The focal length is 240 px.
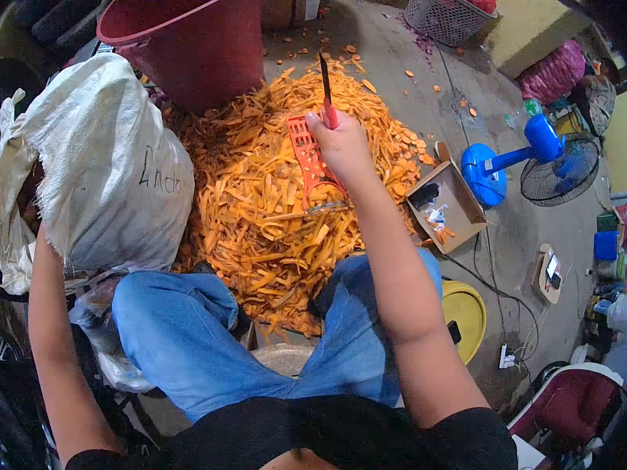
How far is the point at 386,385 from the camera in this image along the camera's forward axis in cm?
32.3

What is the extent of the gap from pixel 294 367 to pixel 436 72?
4.507 ft

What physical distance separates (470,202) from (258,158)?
73.8 centimetres

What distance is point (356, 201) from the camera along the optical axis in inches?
10.50

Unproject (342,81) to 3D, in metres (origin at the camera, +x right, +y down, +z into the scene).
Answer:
(0.117, -0.568, 0.761)

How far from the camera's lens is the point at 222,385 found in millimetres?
318

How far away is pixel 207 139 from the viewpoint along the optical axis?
0.729 metres

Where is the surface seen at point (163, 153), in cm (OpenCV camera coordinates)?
(-31.7, -17.8, 42.3)

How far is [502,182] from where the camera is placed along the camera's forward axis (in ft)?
2.850

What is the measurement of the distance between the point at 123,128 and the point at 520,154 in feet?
4.281

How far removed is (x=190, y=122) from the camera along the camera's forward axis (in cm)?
72.2

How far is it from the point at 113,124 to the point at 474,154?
1218mm

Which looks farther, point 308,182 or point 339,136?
point 308,182

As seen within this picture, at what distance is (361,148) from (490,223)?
98.9 centimetres

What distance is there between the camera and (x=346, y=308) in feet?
1.341

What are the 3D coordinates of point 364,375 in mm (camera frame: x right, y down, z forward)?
(83, 218, 327)

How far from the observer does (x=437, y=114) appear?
0.891 metres

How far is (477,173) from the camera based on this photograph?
0.836 m

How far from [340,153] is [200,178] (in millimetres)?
637
